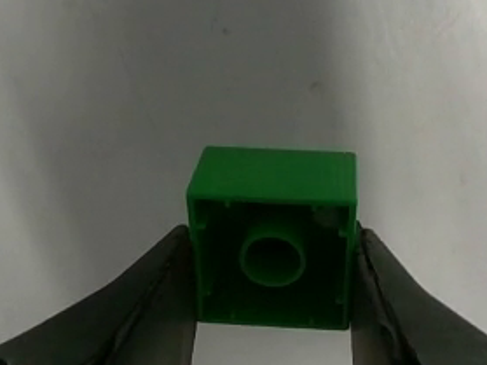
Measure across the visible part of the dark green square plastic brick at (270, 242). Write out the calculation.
Physical size ≈ 3.6 cm
Edge pixels: (267, 324), (275, 151)
Size in pixels = √((275 - 267)² + (324 - 151)²) = 173 px
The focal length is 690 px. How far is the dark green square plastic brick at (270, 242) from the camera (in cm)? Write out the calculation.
Distance = focal length · physical size / size in pixels = 690 · 3.6 / 173 = 14.4 cm
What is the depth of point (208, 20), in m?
0.150
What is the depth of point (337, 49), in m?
0.151
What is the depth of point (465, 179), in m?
0.163
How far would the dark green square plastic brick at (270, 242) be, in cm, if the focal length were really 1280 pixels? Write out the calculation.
Distance = focal length · physical size / size in pixels = 1280 · 3.6 / 173 = 26.6 cm
